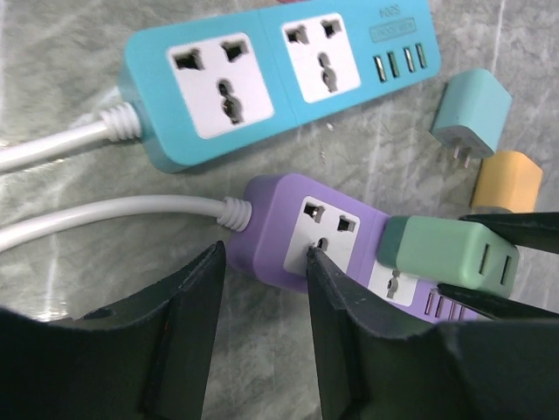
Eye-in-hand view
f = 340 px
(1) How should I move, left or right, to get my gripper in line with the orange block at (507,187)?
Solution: Right
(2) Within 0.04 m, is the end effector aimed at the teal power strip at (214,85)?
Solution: Nope
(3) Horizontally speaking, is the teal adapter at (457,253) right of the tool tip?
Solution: Yep
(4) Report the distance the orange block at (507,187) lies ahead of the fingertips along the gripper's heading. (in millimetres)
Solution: About 81 mm
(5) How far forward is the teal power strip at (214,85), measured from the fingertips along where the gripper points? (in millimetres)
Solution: About 36 mm
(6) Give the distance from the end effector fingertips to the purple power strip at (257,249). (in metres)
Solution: About 0.014 m
